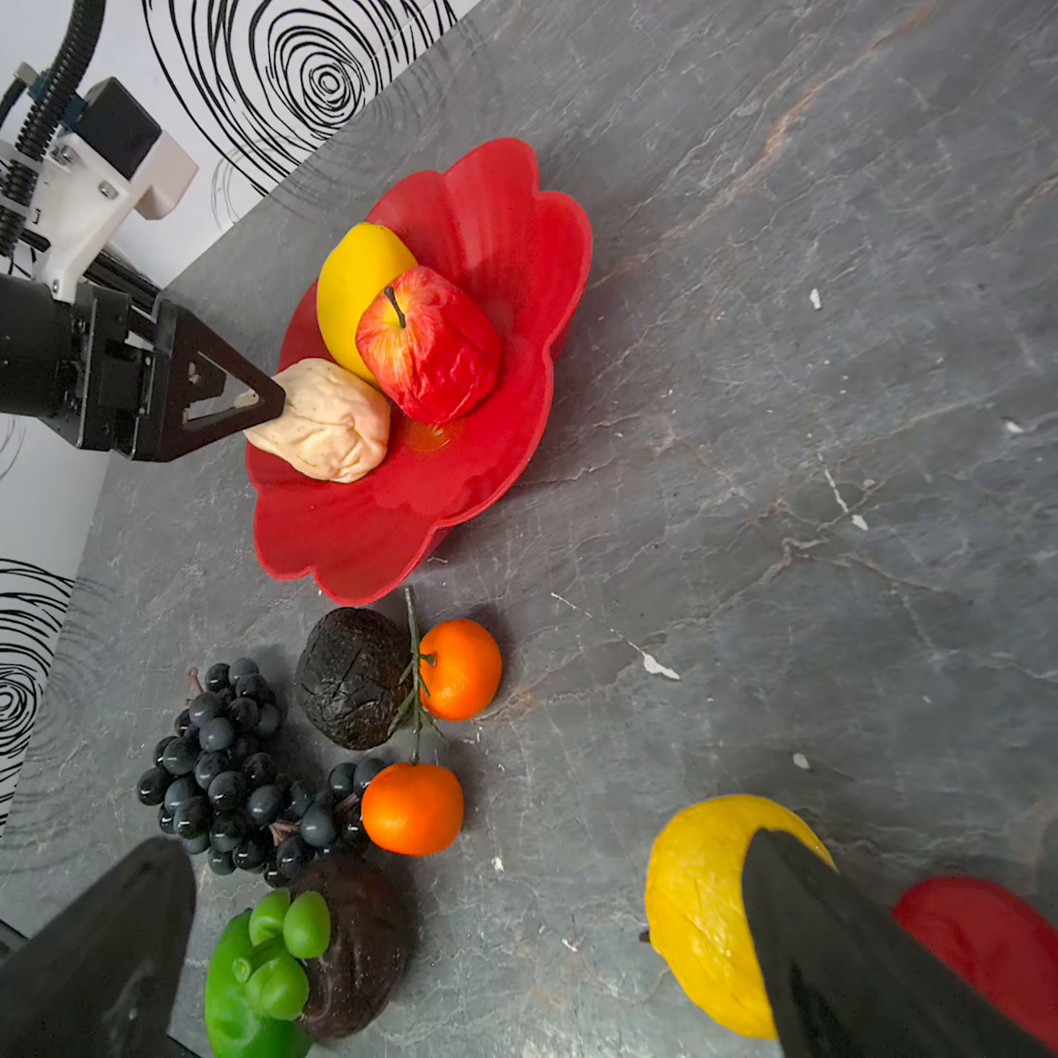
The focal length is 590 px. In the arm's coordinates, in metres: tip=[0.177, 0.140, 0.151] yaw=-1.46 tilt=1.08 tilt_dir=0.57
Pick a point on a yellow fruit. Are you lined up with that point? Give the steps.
Yellow fruit: pixel (698, 927)
Spot straight below the gripper: (685, 846)
Gap right in the picture: about 0.001 m
Gap up in the picture: about -0.018 m
Picture right, in the arm's axes = (cos(yaw), sin(yaw)) = (cos(-1.46), sin(-1.46)) = (0.111, -0.994)
Picture up, in the arm's axes = (-sin(yaw), cos(yaw)) = (0.994, 0.111)
Move = gap right * picture right + gap up * picture up = 0.001 * (0.111, -0.994) + (-0.018) * (0.994, 0.111) = (-0.018, -0.003) m
New position = tip + move = (0.177, 0.140) + (-0.018, -0.003) = (0.159, 0.137) m
Distance to move = sqrt((-0.018)^2 + (-0.003)^2) = 0.018 m
Lined up (within 0.02 m)? 0.018 < 0.02, so yes
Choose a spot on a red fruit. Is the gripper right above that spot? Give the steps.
Red fruit: pixel (428, 343)
Spot straight below the gripper: (685, 846)
Gap right in the picture: about -0.089 m
Gap up in the picture: about 0.206 m
Picture right, in the arm's axes = (cos(yaw), sin(yaw)) = (cos(-1.46), sin(-1.46)) = (0.111, -0.994)
Picture up, in the arm's axes = (-sin(yaw), cos(yaw)) = (0.994, 0.111)
Move = gap right * picture right + gap up * picture up = -0.089 * (0.111, -0.994) + 0.206 * (0.994, 0.111) = (0.195, 0.111) m
New position = tip + move = (0.177, 0.140) + (0.195, 0.111) = (0.372, 0.251) m
Distance to move = sqrt(0.195^2 + 0.111^2) = 0.224 m
Lined up (within 0.02 m)? 0.224 >= 0.02, so no
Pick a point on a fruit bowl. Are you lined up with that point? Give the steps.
Fruit bowl: pixel (498, 233)
Spot straight below the gripper: (685, 846)
Gap right in the picture: about -0.068 m
Gap up in the picture: about 0.295 m
Picture right, in the arm's axes = (cos(yaw), sin(yaw)) = (cos(-1.46), sin(-1.46)) = (0.111, -0.994)
Picture up, in the arm's axes = (-sin(yaw), cos(yaw)) = (0.994, 0.111)
Move = gap right * picture right + gap up * picture up = -0.068 * (0.111, -0.994) + 0.295 * (0.994, 0.111) = (0.286, 0.100) m
New position = tip + move = (0.177, 0.140) + (0.286, 0.100) = (0.463, 0.240) m
Distance to move = sqrt(0.286^2 + 0.100^2) = 0.303 m
Lined up (within 0.02 m)? 0.303 >= 0.02, so no
